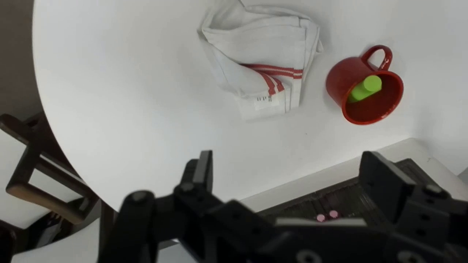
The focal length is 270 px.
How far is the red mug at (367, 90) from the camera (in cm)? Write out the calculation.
Physical size ≈ 10.5 cm
Edge pixels: (353, 57), (380, 119)
Size in the image = √((380 - 353)² + (119 - 57)²) = 68 px
Distance = focal length · physical size / size in the image = 270 · 10.5 / 68 = 41.7 cm
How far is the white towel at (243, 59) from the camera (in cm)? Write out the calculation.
Physical size ≈ 15.3 cm
Edge pixels: (206, 53), (307, 71)
Size in the image = √((307 - 206)² + (71 - 53)²) = 103 px
Distance = focal length · physical size / size in the image = 270 · 15.3 / 103 = 40.1 cm
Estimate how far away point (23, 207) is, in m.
1.089
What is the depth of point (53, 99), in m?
0.426
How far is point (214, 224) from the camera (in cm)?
9.1
